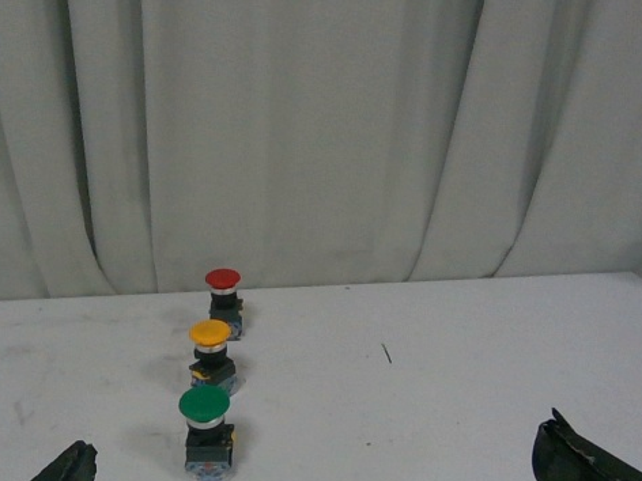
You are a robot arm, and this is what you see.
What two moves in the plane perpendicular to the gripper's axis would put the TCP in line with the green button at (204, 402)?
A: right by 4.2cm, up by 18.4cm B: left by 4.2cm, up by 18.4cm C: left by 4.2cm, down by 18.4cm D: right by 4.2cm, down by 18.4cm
C
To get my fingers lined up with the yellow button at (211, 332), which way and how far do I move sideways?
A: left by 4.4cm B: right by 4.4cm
A
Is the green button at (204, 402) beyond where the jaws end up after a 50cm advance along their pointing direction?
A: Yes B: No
B
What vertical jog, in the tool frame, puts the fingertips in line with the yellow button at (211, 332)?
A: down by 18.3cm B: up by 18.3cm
A
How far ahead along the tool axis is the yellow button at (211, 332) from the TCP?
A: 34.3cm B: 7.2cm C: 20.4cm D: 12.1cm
A
